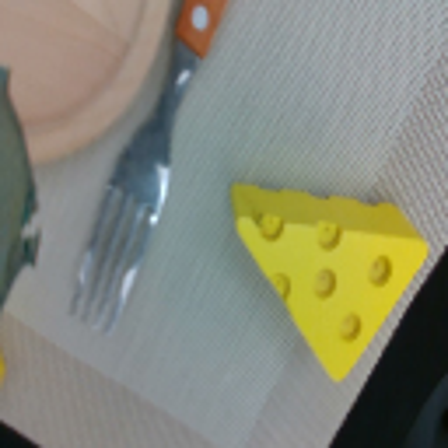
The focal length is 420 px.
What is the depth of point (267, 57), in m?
0.178
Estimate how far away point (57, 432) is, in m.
0.213
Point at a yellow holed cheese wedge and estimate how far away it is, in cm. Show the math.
Location: (341, 267)
Endpoints: (277, 290), (397, 211)
Apparent size = sqrt((397 - 277)**2 + (290 - 211)**2) = 144 px
True size ~ 6.0 cm
Distance = focal length * true size / apparent size = 420 * 6.0 / 144 = 17.5 cm
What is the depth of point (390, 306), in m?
0.178
